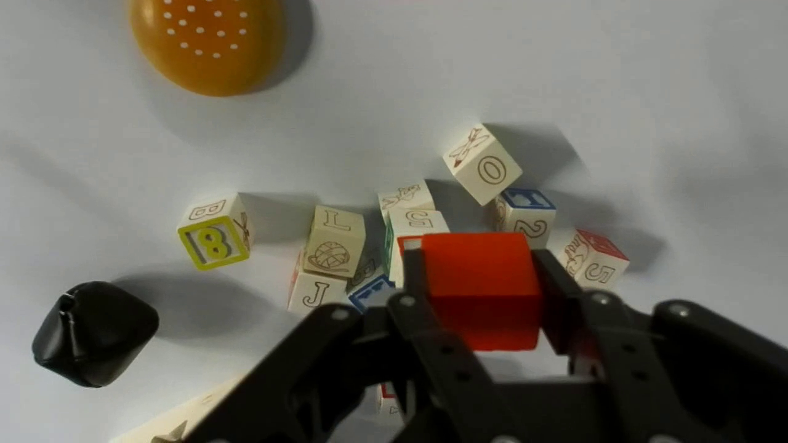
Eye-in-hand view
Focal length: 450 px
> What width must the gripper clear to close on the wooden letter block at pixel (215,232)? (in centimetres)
4.0 centimeters.
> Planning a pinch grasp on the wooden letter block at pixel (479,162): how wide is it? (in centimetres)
3.8 centimeters.
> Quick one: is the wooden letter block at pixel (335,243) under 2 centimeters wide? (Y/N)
N.
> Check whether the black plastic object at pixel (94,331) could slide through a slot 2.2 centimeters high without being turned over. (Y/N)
N.
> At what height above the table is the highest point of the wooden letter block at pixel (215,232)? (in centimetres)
3.0 centimeters.
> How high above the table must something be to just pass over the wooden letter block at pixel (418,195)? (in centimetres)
2.8 centimeters.
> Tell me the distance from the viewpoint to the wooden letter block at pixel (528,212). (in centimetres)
27.4 centimeters.
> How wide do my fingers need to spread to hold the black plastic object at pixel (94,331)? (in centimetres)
5.3 centimeters.
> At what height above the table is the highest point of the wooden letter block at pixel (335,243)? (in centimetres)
3.2 centimeters.
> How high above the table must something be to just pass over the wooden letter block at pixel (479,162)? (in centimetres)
2.9 centimeters.
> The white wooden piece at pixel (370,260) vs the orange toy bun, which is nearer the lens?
The orange toy bun.
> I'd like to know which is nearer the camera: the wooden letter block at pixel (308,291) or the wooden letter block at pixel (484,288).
The wooden letter block at pixel (484,288).
